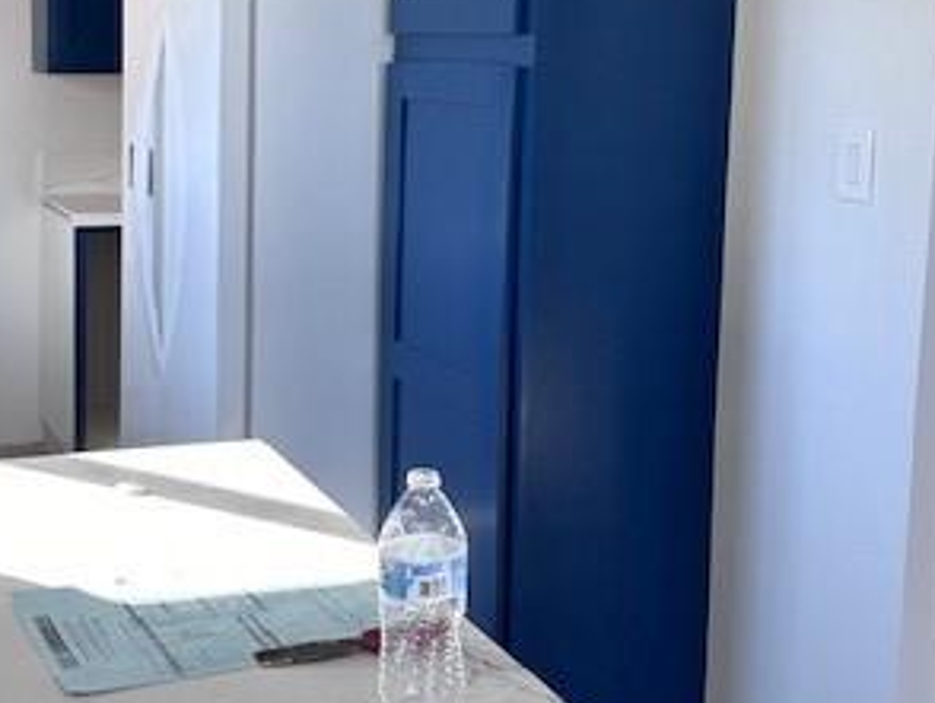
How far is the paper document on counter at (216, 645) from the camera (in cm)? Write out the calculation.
Opposite edges: (30, 638), (378, 631)
Physical span ≈ 29.9 cm
Span in the image = √((378 − 30)² + (638 − 631)²) = 348 px
Focal length ≈ 1400 px
Distance = focal length × physical span ÷ span in the image = 1400 × 29.9 ÷ 348 = 120.3 cm
